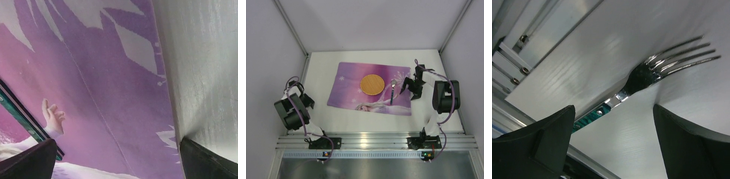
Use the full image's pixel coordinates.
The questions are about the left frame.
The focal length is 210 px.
Operator: What's the left-right separation from the fingertips to the spoon handle at (4, 97), in cm?
Robot: Left 8.8 centimeters.
Operator: How much more forward travel do the fingers need to be level with the spoon handle at (4, 97), in cm?
Robot: 3.4 centimeters.
